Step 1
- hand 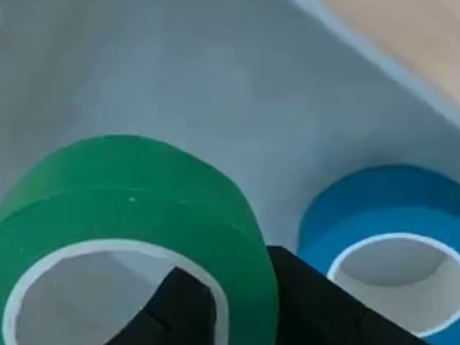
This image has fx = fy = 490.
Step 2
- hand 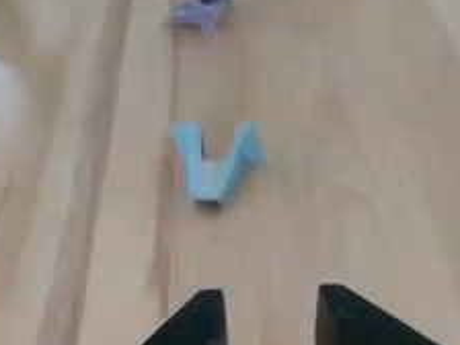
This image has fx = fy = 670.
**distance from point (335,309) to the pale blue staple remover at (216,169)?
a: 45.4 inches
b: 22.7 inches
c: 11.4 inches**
c: 11.4 inches

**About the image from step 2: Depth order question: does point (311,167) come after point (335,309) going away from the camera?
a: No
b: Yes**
b: Yes

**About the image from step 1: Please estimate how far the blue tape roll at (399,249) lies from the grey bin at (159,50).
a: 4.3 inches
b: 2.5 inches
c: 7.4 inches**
a: 4.3 inches

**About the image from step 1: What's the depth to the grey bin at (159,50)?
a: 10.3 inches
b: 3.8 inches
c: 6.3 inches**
c: 6.3 inches

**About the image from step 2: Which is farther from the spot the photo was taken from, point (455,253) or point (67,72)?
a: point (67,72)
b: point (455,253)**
a: point (67,72)

